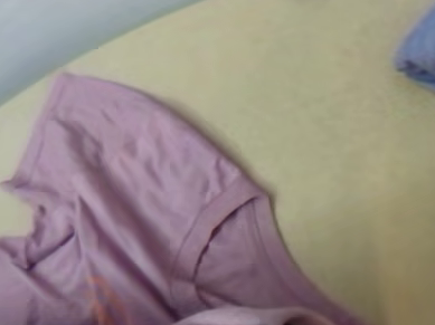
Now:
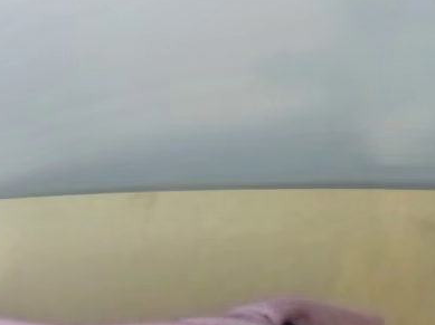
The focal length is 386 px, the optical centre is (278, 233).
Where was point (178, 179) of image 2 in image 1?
[87, 50]
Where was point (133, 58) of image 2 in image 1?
out of view
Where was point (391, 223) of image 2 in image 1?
[270, 4]
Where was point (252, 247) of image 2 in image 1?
[149, 67]
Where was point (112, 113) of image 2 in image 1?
[11, 13]
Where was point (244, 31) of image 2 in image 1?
out of view
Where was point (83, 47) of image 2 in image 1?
out of view
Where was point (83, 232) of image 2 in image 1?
[16, 127]
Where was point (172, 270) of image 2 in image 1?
[88, 116]
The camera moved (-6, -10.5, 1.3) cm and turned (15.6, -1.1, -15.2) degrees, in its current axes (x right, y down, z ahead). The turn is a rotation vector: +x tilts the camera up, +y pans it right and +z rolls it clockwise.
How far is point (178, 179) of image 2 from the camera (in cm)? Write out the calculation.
In image 1: (87, 50)
Lens distortion: too large to triangulate
Depth by eye: about 45.3 cm
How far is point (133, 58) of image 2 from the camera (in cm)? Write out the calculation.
In image 1: out of view, so can't triangulate
Depth by eye: about 30.6 cm
